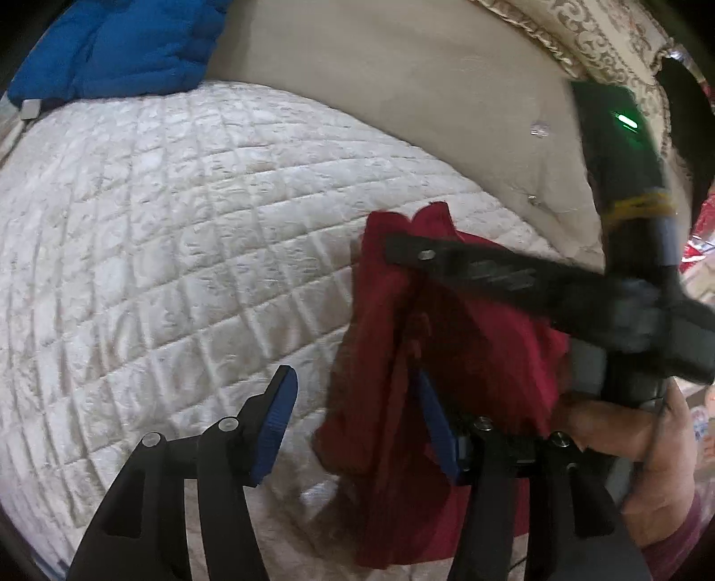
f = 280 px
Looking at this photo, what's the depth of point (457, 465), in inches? About 2.4 in from the camera.
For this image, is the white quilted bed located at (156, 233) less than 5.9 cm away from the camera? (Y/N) N.
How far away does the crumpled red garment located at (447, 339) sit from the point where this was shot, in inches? It's roughly 5.4 in from the lens.
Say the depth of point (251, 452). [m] The depth is 0.066 m.
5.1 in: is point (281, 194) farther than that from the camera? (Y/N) Y.
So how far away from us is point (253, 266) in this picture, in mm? Approximately 161 mm.
